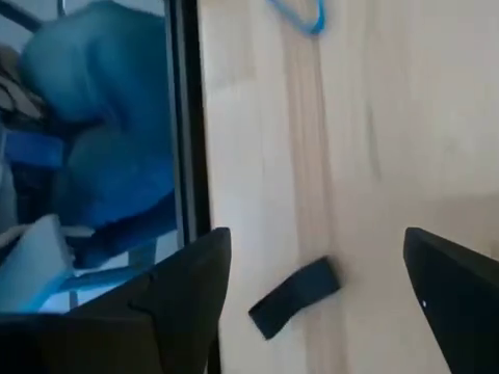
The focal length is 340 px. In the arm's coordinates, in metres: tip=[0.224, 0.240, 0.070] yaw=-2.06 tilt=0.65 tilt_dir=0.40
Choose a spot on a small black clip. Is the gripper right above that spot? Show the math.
Small black clip: pixel (293, 296)
Where the gripper would land: (388, 224)
Error right in the image ≈ -0.050 m
Error up in the image ≈ -0.042 m
Image right, in the arm's axes = (cos(yaw), sin(yaw)) = (cos(-2.06), sin(-2.06)) = (-0.470, -0.883)
Image up, in the arm's axes = (-sin(yaw), cos(yaw)) = (0.883, -0.470)
Move = error right · image right + error up · image up = -0.050 · (-0.470, -0.883) + (-0.042) · (0.883, -0.470) = (-0.014, 0.064) m
New position = tip + move = (0.224, 0.240) + (-0.014, 0.064) = (0.210, 0.304) m
Distance to move = √((-0.014)² + 0.064²) = 0.066 m
Lined up (within 0.02 m)? 0.066 ≥ 0.02, so no
